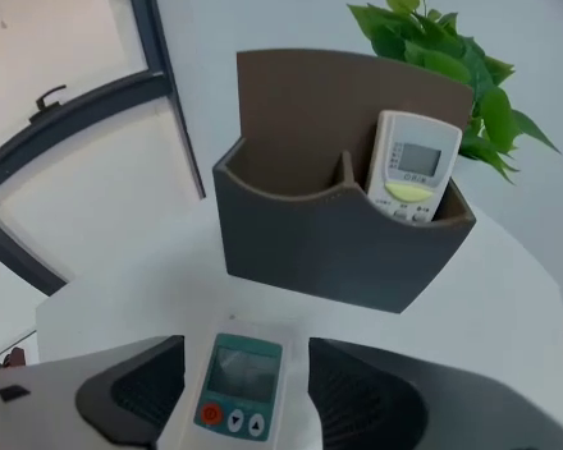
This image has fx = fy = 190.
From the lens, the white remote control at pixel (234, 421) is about 79 mm away.
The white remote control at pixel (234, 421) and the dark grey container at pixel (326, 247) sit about 122 mm from each other.
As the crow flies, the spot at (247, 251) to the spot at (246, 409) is 107 mm.
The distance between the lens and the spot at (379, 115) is 114 mm.
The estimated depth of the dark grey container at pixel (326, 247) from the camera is 124 mm.
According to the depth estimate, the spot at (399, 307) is 144 mm from the camera.
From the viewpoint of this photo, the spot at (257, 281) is 164 mm away.
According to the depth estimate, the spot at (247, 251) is 142 mm from the camera.
